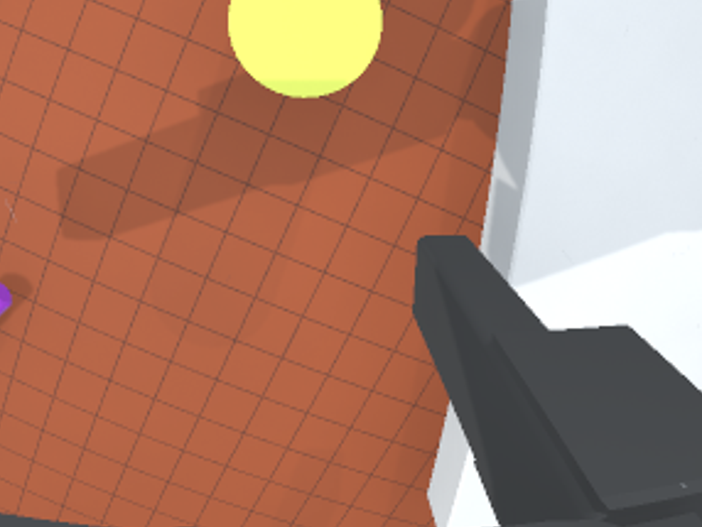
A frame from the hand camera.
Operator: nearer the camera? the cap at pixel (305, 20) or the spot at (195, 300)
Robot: the cap at pixel (305, 20)
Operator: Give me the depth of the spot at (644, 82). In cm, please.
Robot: 15 cm
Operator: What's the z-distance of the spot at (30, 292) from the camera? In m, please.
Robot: 0.18 m
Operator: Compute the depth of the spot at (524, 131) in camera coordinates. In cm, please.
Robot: 16 cm
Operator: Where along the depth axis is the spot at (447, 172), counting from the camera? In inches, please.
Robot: 7 in
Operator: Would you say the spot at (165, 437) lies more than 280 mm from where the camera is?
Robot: no
